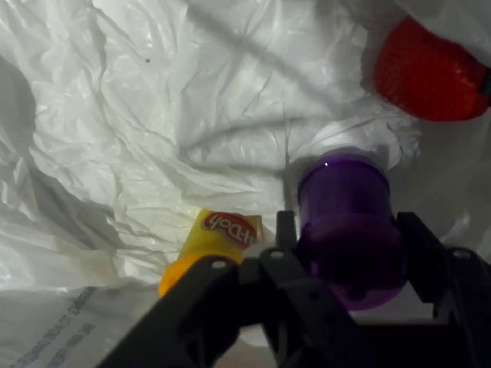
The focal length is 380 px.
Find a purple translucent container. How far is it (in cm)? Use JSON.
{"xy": [351, 243], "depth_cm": 14.3}
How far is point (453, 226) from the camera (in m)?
0.183
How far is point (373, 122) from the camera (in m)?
0.184
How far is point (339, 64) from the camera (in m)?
0.167
